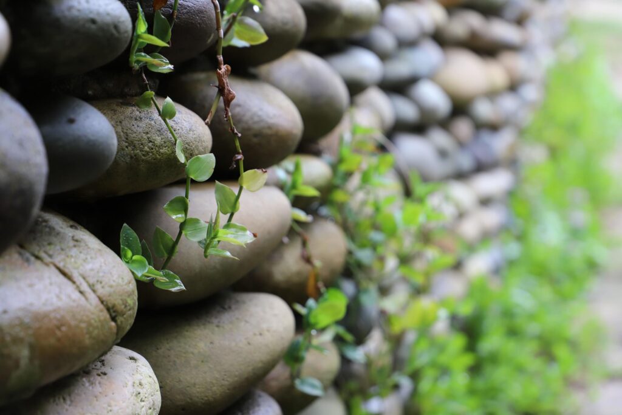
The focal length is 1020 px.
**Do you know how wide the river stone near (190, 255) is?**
7.8 cm.

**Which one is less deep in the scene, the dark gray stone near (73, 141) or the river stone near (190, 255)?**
The dark gray stone.

